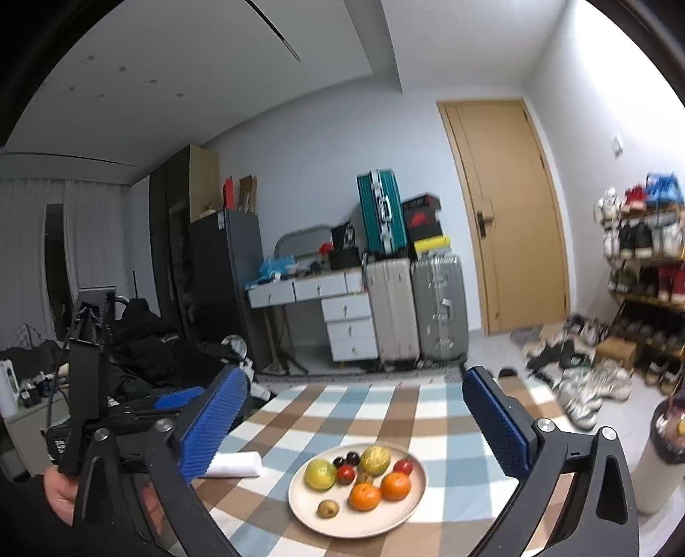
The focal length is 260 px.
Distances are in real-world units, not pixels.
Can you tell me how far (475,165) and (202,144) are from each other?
3.13 m

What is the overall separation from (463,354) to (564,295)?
53.39 inches

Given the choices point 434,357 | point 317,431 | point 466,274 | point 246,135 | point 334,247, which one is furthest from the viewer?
point 246,135

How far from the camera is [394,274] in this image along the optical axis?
177.3 cm

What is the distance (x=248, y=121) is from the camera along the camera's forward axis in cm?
239.6

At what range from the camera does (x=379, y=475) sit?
0.34m

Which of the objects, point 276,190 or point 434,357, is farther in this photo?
point 276,190

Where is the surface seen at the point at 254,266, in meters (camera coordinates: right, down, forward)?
(-0.933, -0.280, 2.321)

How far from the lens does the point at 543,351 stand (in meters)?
1.35

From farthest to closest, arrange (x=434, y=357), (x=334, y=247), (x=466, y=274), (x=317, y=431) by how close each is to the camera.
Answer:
1. (x=466, y=274)
2. (x=334, y=247)
3. (x=434, y=357)
4. (x=317, y=431)

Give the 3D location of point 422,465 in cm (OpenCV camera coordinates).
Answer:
(9.8, 24.3, 31.1)

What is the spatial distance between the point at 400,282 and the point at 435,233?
0.46 meters

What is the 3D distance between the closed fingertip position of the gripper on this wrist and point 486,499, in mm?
309

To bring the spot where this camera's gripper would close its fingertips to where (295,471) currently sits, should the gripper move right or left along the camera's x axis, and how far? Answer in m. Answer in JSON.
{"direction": "left", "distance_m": 0.103}

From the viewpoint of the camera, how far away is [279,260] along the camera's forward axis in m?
2.29

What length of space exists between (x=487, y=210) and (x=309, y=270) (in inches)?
64.84

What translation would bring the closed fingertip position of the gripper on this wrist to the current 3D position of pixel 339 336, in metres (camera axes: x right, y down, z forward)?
(-0.111, 0.267, 1.817)

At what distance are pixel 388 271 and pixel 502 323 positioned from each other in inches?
49.47

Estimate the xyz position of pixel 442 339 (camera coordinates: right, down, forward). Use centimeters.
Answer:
(60.5, 30.1, 173.1)

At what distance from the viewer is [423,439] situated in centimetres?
41.3

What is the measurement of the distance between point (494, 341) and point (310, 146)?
2.51 metres

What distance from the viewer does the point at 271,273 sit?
2121mm

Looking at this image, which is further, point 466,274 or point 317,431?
point 466,274

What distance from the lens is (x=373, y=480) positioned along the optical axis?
1.072 ft

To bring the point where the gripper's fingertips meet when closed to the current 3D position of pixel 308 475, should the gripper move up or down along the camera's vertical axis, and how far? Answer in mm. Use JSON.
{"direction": "down", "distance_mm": 228}

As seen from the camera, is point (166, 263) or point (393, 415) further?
point (166, 263)

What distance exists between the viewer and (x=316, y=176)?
7.604 feet
